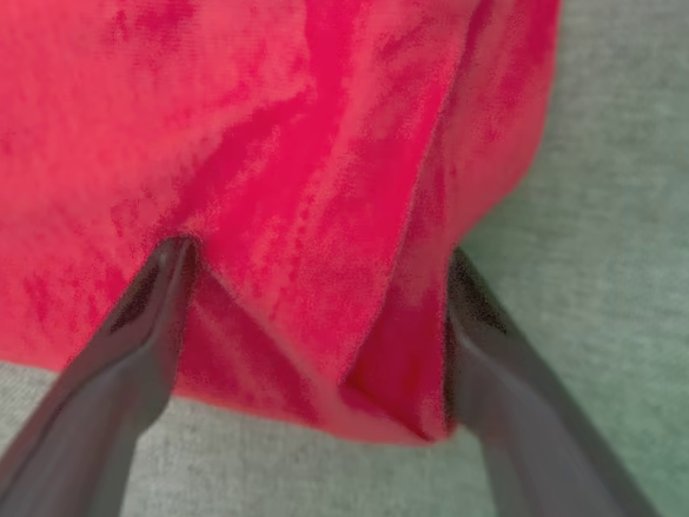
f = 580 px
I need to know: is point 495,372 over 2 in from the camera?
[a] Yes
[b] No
a
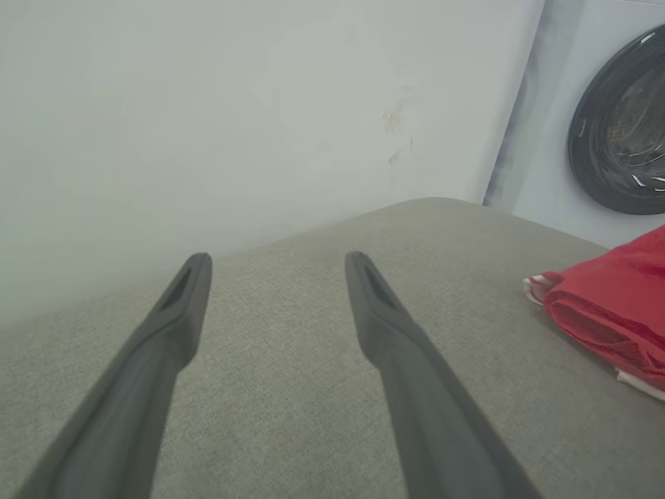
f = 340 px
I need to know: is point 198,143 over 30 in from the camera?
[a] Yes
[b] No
b
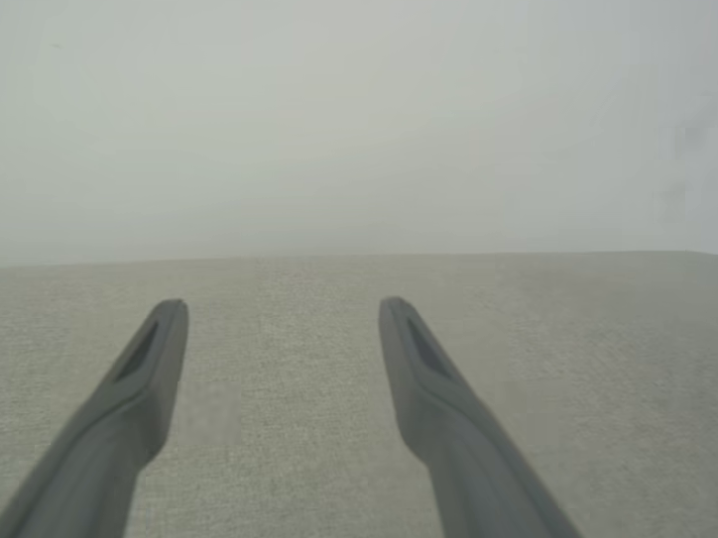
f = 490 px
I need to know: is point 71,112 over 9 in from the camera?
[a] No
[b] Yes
b
